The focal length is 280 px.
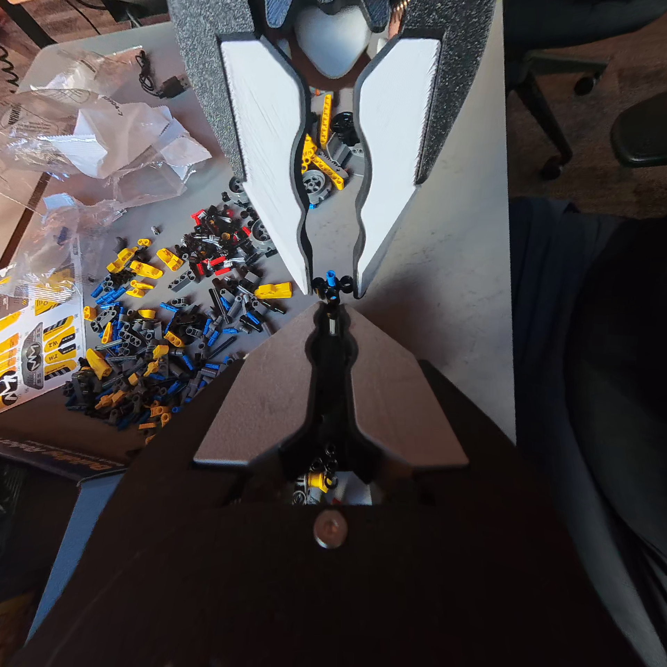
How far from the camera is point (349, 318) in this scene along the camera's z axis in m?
0.118

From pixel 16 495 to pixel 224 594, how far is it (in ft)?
1.100

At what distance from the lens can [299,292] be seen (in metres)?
0.268

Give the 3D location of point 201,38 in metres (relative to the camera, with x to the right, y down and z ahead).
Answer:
(-0.041, -0.093, 0.088)

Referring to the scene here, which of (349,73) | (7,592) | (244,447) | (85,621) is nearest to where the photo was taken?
(85,621)

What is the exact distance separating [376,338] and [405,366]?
0.018m

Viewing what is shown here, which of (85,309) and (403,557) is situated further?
(85,309)

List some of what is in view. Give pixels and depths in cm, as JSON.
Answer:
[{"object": "blue pin", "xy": [330, 276], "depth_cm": 15.5}, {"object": "plug", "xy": [169, 84], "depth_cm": 37.8}, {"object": "sticker sheet", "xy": [36, 346], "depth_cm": 31.0}, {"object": "grey wheel", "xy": [315, 186], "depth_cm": 28.6}, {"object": "grey table", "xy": [451, 288], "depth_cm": 24.1}]

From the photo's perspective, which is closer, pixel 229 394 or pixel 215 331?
pixel 229 394

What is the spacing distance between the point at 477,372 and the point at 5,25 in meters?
3.903

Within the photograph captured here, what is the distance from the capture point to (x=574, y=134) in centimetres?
99.2

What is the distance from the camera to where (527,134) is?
1024 mm

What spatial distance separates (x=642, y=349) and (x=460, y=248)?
5.90 inches

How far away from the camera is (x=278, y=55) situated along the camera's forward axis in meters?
0.090

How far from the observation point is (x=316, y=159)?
0.296 m

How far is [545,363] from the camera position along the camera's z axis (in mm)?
285

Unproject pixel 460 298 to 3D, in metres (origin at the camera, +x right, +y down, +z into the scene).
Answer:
(0.107, -0.030, 0.237)

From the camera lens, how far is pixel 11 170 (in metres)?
0.329
